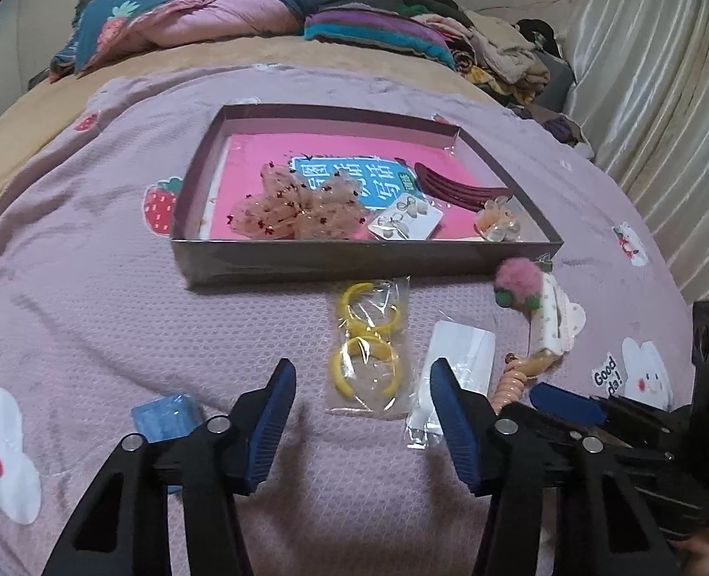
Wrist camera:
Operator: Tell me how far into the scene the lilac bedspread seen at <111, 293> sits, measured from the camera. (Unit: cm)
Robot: About 15.8 cm from the camera.
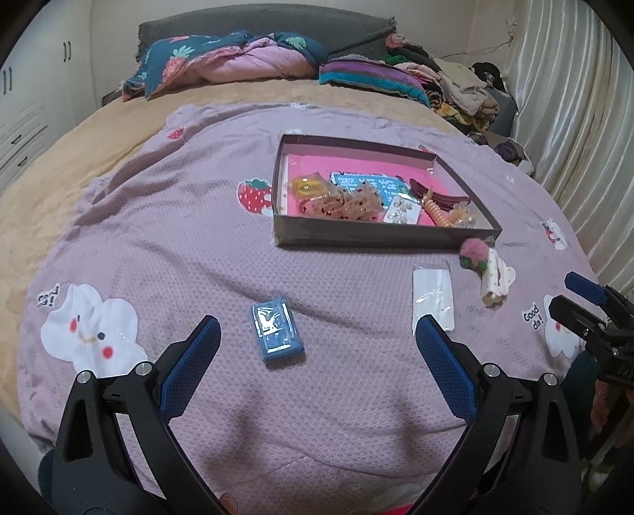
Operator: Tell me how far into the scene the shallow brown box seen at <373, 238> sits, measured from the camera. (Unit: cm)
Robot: About 25.1 cm from the camera.
